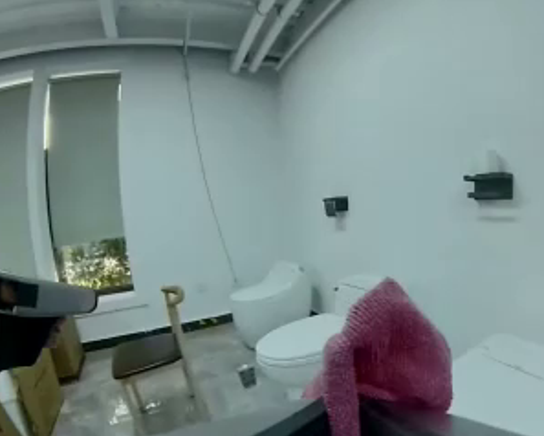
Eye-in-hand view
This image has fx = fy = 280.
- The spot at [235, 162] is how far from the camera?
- 2.77 m
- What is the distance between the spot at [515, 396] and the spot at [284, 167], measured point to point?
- 2.58 m
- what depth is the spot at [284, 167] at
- 2.79 m
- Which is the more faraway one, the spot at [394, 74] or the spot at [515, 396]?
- The spot at [394, 74]
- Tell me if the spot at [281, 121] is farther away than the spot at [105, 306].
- Yes
